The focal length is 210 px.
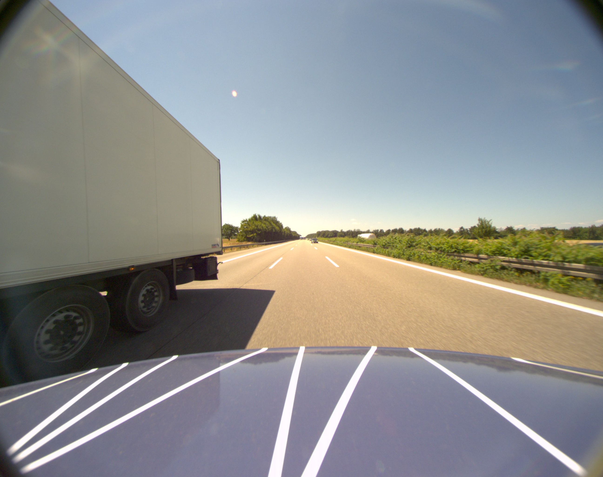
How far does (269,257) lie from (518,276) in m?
14.9

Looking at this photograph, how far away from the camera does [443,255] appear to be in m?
10.1

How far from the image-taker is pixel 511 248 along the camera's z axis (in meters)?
7.72

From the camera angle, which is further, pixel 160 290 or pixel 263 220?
pixel 263 220

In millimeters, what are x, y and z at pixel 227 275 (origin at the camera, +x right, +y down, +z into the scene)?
(-3416, 1596, 9664)

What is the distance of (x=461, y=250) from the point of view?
9087 millimetres

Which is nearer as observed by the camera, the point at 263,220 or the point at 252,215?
the point at 252,215

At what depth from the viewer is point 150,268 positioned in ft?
11.7

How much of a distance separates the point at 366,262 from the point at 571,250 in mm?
8067

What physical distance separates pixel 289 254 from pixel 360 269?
11178 mm

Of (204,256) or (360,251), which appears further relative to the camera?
(360,251)

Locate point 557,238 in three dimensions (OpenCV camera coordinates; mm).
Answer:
(8639, -81, 7181)

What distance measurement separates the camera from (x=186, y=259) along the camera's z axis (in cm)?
480

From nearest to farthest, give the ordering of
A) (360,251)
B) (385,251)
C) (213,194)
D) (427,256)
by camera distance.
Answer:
1. (213,194)
2. (427,256)
3. (385,251)
4. (360,251)

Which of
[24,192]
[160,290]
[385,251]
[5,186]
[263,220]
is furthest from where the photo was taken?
[263,220]

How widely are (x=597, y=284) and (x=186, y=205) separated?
955 cm

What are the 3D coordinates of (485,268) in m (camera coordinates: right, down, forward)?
(7.01, 1.04, 8.12)

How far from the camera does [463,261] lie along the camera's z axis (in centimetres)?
903

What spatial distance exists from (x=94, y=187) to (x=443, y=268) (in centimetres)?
1160

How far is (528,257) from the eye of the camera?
6.49 metres

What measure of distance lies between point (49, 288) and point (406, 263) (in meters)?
13.4

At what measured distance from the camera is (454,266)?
909 centimetres

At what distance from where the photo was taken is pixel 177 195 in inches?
174
